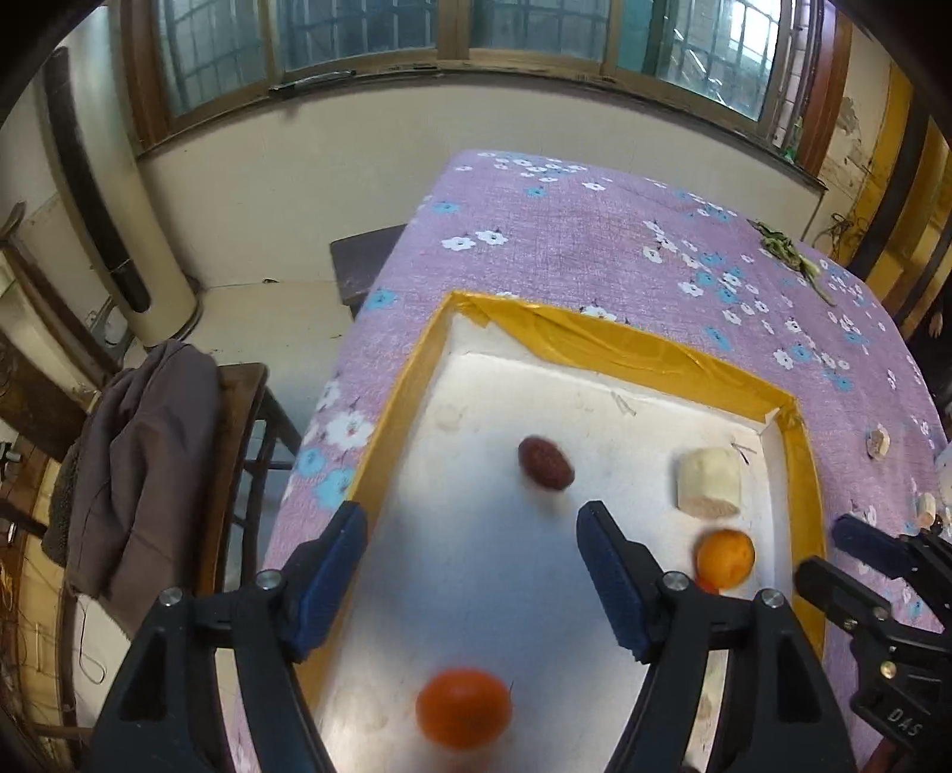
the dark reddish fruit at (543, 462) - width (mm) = 19
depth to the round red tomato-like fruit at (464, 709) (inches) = 3.6
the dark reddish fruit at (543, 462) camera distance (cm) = 16.2
